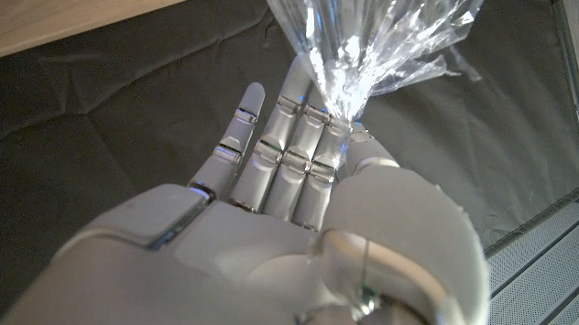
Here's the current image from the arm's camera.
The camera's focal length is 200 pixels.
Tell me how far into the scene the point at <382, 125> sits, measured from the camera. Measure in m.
0.488
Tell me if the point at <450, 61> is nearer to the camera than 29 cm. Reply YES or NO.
NO
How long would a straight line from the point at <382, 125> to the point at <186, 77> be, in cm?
43.5
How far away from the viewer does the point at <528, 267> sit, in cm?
124.9
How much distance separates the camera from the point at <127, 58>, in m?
0.374
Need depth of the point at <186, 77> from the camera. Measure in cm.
39.5
